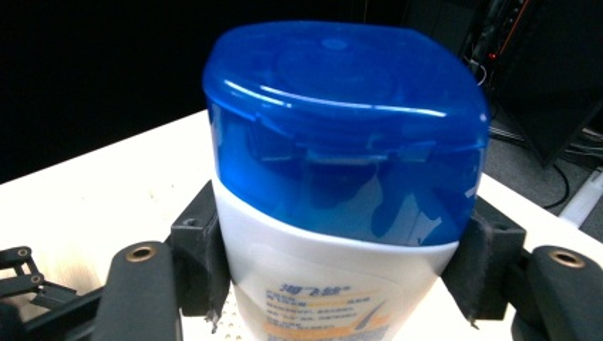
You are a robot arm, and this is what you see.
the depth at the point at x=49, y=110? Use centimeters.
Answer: Depth: 60.2 cm.
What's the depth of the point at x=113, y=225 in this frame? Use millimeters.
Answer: Approximately 316 mm.
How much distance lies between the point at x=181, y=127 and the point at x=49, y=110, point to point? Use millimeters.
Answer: The distance is about 372 mm.
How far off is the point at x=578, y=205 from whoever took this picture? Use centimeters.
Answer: 116.5 cm or so.
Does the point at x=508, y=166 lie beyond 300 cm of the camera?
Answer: Nope
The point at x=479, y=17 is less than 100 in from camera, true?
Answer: Yep
